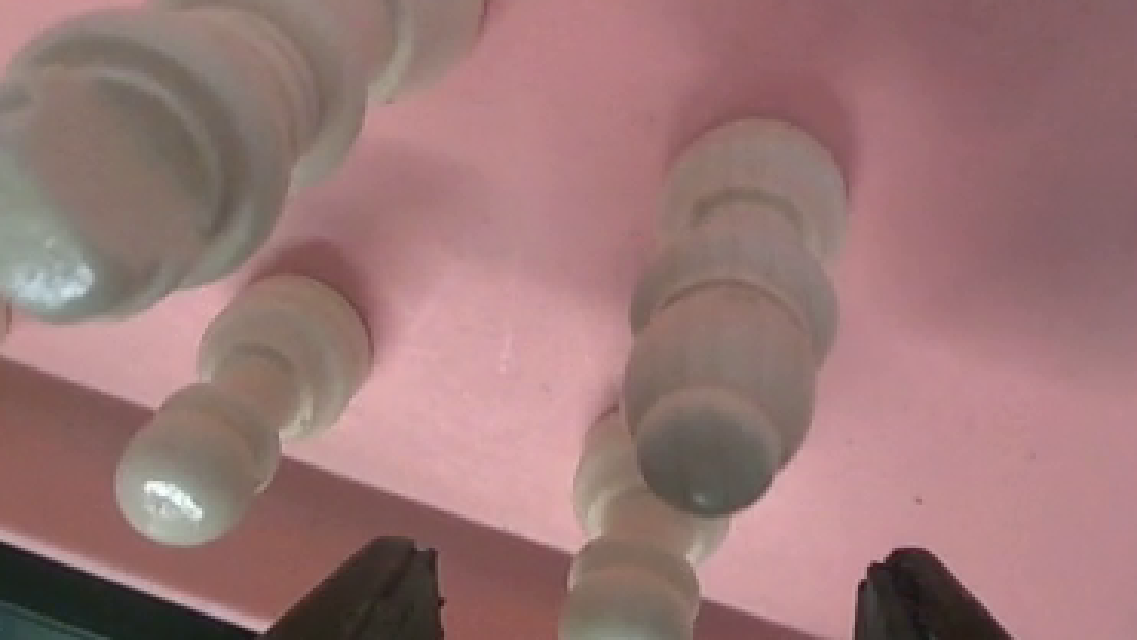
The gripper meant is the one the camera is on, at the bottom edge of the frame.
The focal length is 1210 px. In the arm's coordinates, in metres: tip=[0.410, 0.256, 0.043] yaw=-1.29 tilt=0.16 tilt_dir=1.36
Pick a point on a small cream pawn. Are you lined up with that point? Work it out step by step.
Small cream pawn: pixel (286, 356)
Going straight down, the gripper lands at: (661, 594)
Error right in the picture ≈ -0.037 m
Error up in the picture ≈ 0.011 m
Picture right, in the arm's axes = (cos(yaw), sin(yaw)) = (cos(-1.29), sin(-1.29)) = (0.277, -0.961)
Picture up, in the arm's axes = (-sin(yaw), cos(yaw)) = (0.961, 0.277)
Move = error right * picture right + error up * picture up = -0.037 * (0.277, -0.961) + 0.011 * (0.961, 0.277) = (0.000, 0.039) m
Target = tip + move = (0.410, 0.256) + (0.000, 0.039) = (0.410, 0.295) m
Distance to move = sqrt(0.000^2 + 0.039^2) = 0.039 m
Lined up (within 0.02 m)? 0.039 >= 0.02, so no
